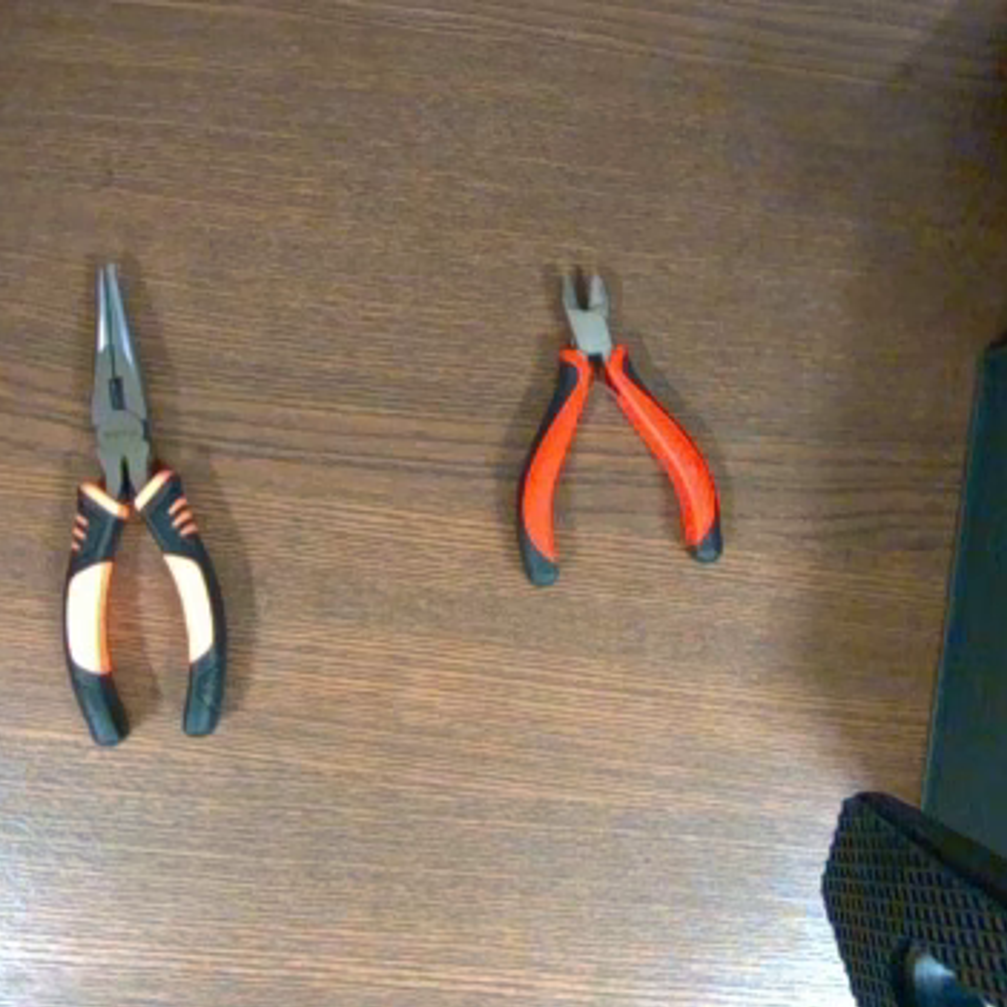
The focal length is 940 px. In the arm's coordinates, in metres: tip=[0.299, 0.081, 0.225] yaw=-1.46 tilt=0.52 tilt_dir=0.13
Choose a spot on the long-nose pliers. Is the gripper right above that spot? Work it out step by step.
Long-nose pliers: at (142, 489)
Spot straight below the gripper: (399, 654)
Offset right in the picture ≈ -0.088 m
Offset up in the picture ≈ 0.055 m
Picture right, in the arm's axes = (cos(yaw), sin(yaw)) = (cos(-1.46), sin(-1.46)) = (0.111, -0.994)
Picture up, in the arm's axes = (-sin(yaw), cos(yaw)) = (0.994, 0.111)
Move = offset right × picture right + offset up × picture up = -0.088 × (0.111, -0.994) + 0.055 × (0.994, 0.111) = (0.045, 0.094) m
Target = tip + move = (0.299, 0.081) + (0.045, 0.094) = (0.344, 0.175) m
Distance to move = √(0.045² + 0.094²) = 0.104 m
Lined up (within 0.02 m)? 0.104 ≥ 0.02, so no
